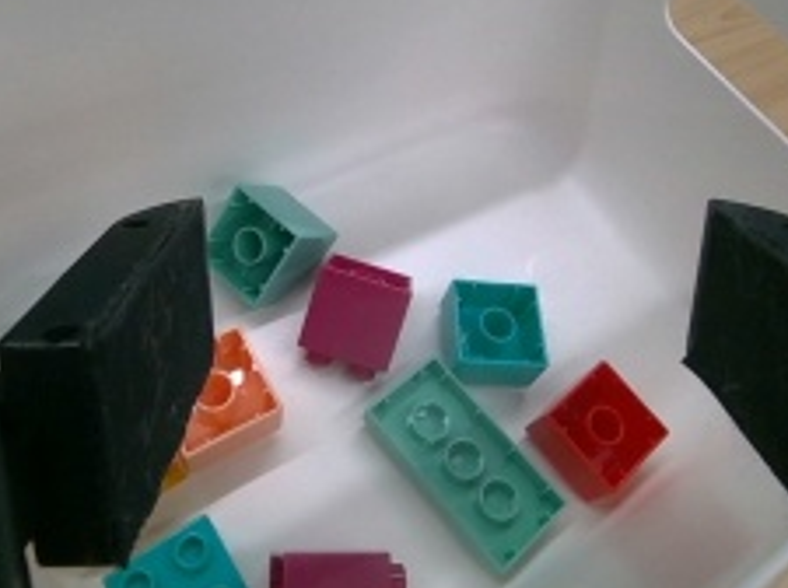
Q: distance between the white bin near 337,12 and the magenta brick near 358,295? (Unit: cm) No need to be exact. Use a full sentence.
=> The real-world distance between the white bin near 337,12 and the magenta brick near 358,295 is approximately 9 cm.
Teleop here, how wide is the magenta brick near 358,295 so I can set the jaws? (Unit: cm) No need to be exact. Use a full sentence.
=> The breadth of the magenta brick near 358,295 is about 3 cm.
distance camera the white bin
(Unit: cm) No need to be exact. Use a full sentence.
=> From the viewpoint of this photo, the white bin is 25 cm away.
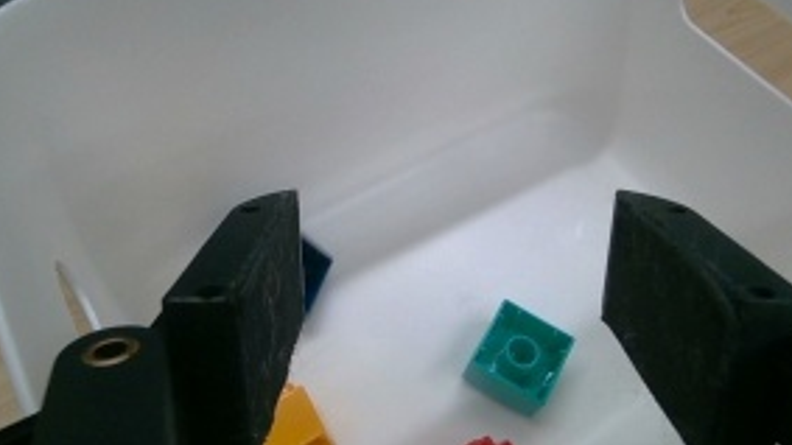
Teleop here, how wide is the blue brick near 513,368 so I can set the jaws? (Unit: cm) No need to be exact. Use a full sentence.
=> The breadth of the blue brick near 513,368 is about 3 cm.
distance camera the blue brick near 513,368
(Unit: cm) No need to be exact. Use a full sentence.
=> From the viewpoint of this photo, the blue brick near 513,368 is 23 cm away.
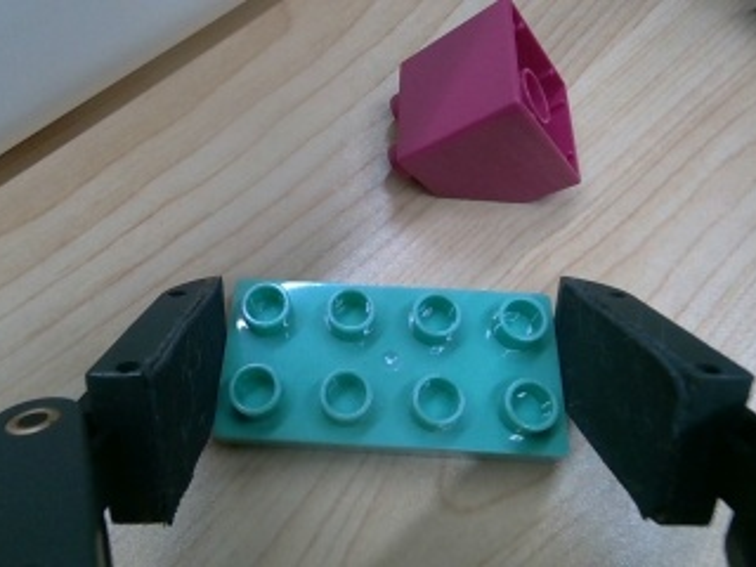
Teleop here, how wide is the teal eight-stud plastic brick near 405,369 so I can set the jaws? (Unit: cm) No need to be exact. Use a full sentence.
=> The breadth of the teal eight-stud plastic brick near 405,369 is about 3 cm.
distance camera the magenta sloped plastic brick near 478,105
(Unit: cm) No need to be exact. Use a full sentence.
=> From the viewpoint of this photo, the magenta sloped plastic brick near 478,105 is 10 cm away.
